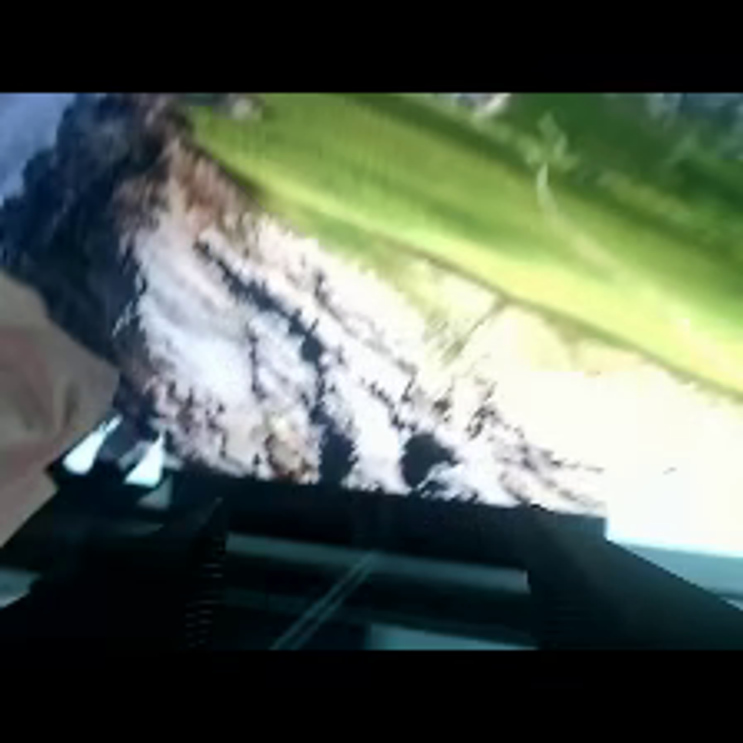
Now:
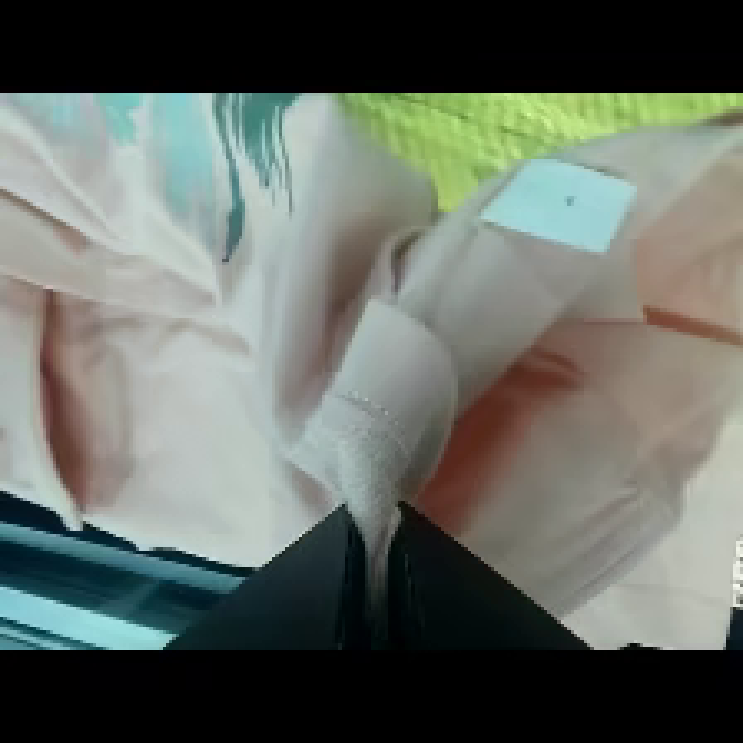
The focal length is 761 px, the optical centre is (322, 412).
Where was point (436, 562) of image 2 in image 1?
on the gripper
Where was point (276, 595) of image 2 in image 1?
on the gripper
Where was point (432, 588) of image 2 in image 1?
on the gripper
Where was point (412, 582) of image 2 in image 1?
on the gripper
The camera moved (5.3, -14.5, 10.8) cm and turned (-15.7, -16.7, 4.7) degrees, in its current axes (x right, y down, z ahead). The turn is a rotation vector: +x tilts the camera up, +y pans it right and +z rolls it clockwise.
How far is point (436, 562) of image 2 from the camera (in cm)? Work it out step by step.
In image 1: it moves with the camera, so can't triangulate
Depth ≈ 13.0 cm
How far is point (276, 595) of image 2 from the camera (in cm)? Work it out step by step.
In image 1: it moves with the camera, so can't triangulate
Depth ≈ 11.6 cm
